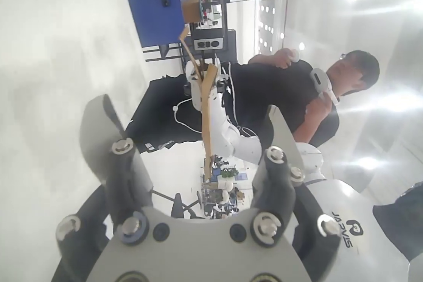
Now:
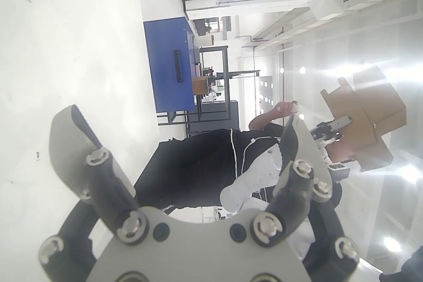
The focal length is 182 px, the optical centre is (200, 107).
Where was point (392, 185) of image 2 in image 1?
[379, 113]
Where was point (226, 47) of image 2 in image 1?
out of view
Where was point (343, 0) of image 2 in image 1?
out of view
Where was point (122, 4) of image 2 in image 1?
out of view
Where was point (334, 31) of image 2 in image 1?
out of view
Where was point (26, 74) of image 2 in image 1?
out of view
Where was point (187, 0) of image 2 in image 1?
out of view
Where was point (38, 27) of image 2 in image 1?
out of view
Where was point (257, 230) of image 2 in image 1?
on the gripper
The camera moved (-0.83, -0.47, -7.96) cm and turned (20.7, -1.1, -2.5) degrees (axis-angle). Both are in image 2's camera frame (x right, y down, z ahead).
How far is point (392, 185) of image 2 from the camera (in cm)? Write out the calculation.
Match in image 1: (379, 113)
Lens distortion: too large to triangulate
Estimated depth ≈ 358.6 cm
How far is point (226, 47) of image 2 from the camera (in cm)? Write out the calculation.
Match in image 1: out of view, so can't triangulate
Estimated depth ≈ 187.4 cm
